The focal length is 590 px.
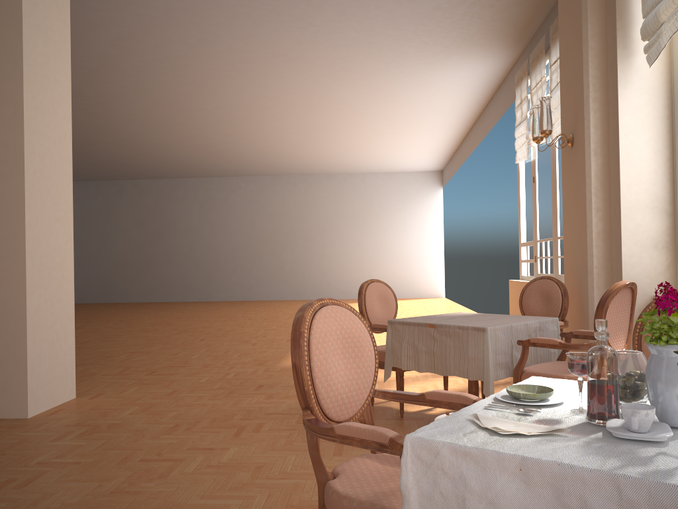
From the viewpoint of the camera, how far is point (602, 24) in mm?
4139

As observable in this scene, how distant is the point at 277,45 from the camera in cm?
784

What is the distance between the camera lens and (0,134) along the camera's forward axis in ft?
13.7

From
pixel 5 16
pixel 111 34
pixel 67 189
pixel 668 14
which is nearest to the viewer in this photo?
pixel 668 14

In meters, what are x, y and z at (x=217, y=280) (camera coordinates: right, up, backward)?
(-3.92, -0.59, -18.95)

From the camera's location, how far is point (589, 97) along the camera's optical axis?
4141mm

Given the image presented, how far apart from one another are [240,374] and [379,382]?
1413 millimetres

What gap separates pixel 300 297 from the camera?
18.8m

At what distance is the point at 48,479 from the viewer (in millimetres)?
2922

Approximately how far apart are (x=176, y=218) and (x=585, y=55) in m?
16.5

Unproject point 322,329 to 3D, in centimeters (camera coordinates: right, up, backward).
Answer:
(-5, -21, -177)

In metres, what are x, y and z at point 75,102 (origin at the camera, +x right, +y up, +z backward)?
(-4.63, 2.79, -10.29)

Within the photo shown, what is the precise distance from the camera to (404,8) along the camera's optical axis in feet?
22.3

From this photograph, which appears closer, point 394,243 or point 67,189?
point 67,189

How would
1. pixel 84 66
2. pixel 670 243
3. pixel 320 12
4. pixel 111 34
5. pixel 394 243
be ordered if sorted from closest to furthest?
pixel 670 243
pixel 320 12
pixel 111 34
pixel 84 66
pixel 394 243

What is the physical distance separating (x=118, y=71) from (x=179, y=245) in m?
10.7

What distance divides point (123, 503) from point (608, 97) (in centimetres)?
391

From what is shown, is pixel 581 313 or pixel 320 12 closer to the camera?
pixel 581 313

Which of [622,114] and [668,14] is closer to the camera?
[668,14]

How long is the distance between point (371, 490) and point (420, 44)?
24.1 feet

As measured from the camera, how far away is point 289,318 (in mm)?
11979

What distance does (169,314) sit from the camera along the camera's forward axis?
13664 millimetres

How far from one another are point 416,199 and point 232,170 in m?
5.80
